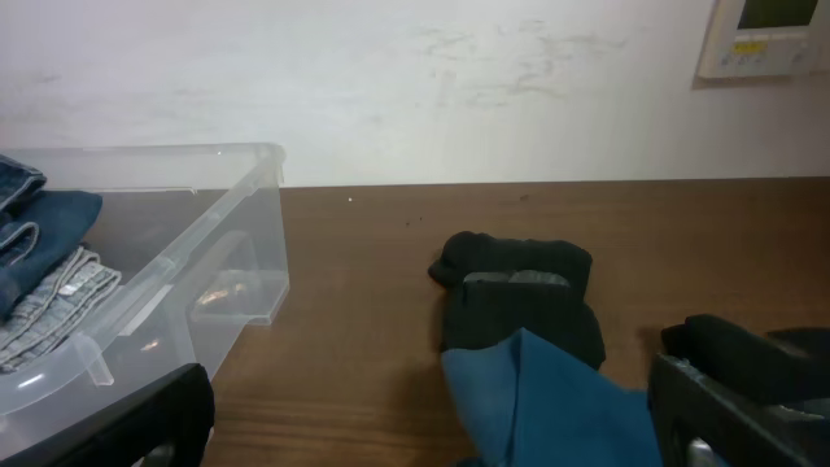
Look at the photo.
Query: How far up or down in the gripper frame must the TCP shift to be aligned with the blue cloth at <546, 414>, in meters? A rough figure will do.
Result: down by 0.09 m
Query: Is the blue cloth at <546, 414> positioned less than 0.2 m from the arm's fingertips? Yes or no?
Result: yes
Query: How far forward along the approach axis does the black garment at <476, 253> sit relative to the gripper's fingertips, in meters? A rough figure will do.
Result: 0.29 m
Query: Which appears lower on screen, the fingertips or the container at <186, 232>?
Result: the fingertips
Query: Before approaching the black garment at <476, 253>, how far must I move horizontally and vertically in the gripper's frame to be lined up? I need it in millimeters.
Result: right by 60 mm / down by 115 mm
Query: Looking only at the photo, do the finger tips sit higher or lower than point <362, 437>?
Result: higher
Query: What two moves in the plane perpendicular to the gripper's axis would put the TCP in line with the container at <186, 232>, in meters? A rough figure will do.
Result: left by 0.13 m / down by 0.03 m
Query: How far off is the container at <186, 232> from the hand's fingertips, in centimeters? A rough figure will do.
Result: 20 cm
